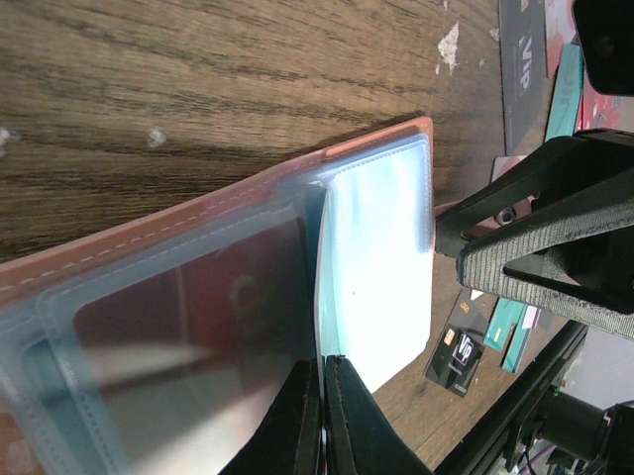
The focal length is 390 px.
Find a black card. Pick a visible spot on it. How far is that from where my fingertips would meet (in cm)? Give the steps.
Where the fingertips would meet: at (323, 382), depth ≈ 9.5 cm
Black card: at (459, 350), depth ≈ 24.1 cm
Forward = object depth - fingertip depth = 24.1 - 9.5 = 14.6 cm
Right of the fingertips ≈ 8.6 cm
Down from the fingertips ≈ 3.4 cm
Straight-line distance = √(forward² + right² + down²) = √(14.6² + 8.6² + 3.4²) = 17.3 cm
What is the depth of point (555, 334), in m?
0.489
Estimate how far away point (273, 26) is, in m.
0.093
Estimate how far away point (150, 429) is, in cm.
8.3
